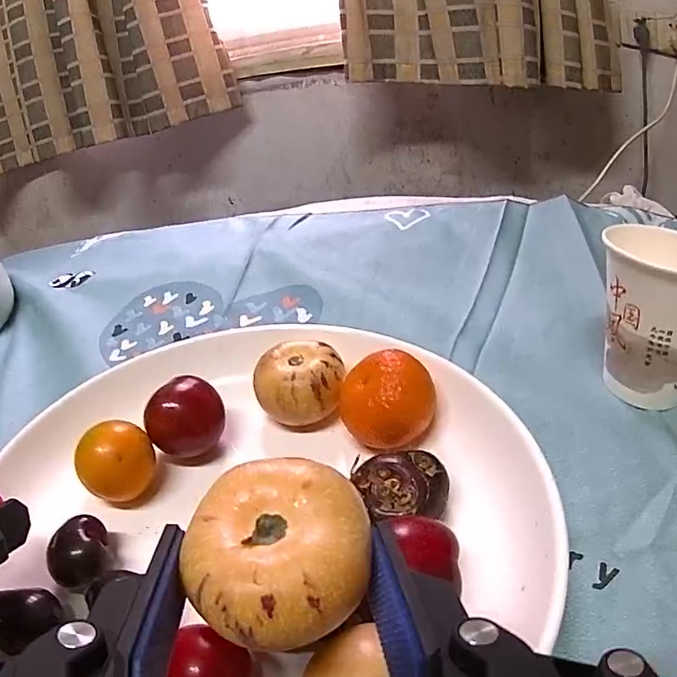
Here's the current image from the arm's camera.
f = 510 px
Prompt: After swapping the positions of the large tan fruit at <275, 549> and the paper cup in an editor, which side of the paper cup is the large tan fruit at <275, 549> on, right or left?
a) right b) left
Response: a

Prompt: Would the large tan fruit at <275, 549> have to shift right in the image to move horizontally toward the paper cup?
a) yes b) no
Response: a

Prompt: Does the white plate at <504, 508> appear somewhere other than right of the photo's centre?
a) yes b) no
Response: b

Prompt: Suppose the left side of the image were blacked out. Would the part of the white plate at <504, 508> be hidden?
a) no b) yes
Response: a

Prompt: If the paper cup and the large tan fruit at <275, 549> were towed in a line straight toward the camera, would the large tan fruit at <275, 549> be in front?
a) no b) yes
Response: b

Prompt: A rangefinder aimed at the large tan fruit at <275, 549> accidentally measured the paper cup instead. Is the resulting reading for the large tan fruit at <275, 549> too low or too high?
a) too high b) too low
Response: a

